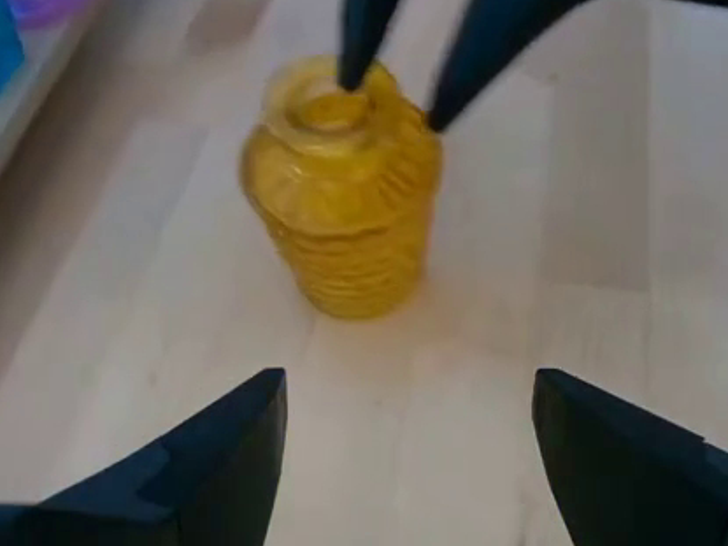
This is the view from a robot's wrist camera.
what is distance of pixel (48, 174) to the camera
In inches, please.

12.7 inches

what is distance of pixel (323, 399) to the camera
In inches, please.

9.4 inches

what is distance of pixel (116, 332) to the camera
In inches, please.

10.5 inches

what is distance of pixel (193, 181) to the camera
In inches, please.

12.1 inches

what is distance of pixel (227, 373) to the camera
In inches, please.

9.8 inches

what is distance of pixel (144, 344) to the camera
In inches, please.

10.3 inches

